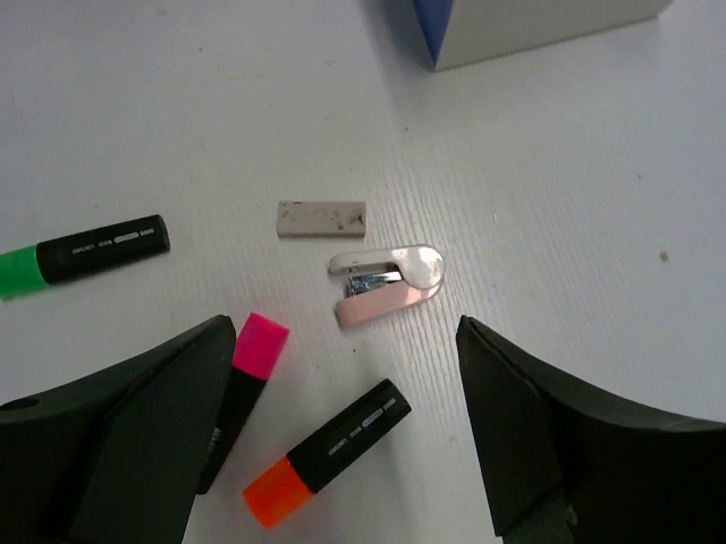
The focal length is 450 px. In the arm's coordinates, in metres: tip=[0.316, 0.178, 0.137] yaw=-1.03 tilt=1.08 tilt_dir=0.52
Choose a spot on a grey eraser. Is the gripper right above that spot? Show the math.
Grey eraser: at (336, 220)
Where the gripper would land: (344, 344)
Gap right in the image ≈ -0.005 m
Gap up in the image ≈ 0.074 m
Image right, in the arm's axes = (cos(yaw), sin(yaw)) = (cos(-1.03), sin(-1.03)) = (0.515, -0.857)
Image up, in the arm's axes = (-sin(yaw), cos(yaw)) = (0.857, 0.515)
Move = gap right · image right + gap up · image up = -0.005 · (0.515, -0.857) + 0.074 · (0.857, 0.515) = (0.061, 0.042) m
Goal = tip + move = (0.316, 0.178) + (0.061, 0.042) = (0.377, 0.220) m
Distance to move = √(0.061² + 0.042²) = 0.074 m
Lined up (within 0.02 m)? 0.074 ≥ 0.02, so no
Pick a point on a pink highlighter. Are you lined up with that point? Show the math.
Pink highlighter: at (261, 340)
Where the gripper would land: (344, 344)
Gap right in the image ≈ -0.048 m
Gap up in the image ≈ 0.001 m
Image right, in the arm's axes = (cos(yaw), sin(yaw)) = (cos(-1.03), sin(-1.03)) = (0.515, -0.857)
Image up, in the arm's axes = (-sin(yaw), cos(yaw)) = (0.857, 0.515)
Move = gap right · image right + gap up · image up = -0.048 · (0.515, -0.857) + 0.001 · (0.857, 0.515) = (-0.024, 0.042) m
Goal = tip + move = (0.316, 0.178) + (-0.024, 0.042) = (0.292, 0.220) m
Distance to move = √((-0.024)² + 0.042²) = 0.048 m
Lined up (within 0.02 m)? 0.048 ≥ 0.02, so no
